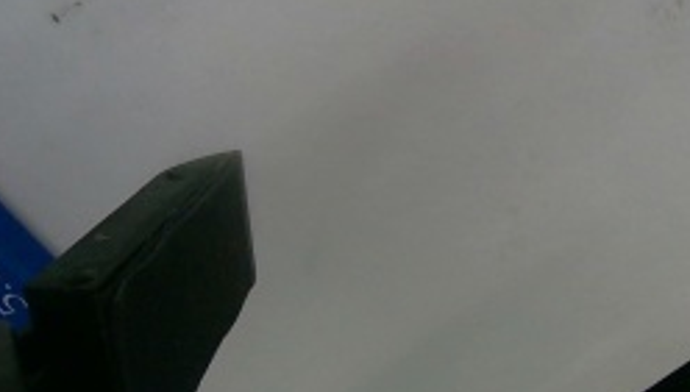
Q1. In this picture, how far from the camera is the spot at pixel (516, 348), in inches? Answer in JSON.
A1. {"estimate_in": 8.5}

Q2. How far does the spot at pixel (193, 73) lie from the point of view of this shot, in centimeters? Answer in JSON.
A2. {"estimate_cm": 19.4}

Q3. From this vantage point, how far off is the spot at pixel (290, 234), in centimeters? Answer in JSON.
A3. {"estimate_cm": 20.7}

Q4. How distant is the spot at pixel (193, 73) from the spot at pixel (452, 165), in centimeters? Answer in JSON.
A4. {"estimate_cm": 8.6}

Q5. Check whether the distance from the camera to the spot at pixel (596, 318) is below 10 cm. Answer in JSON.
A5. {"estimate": false}

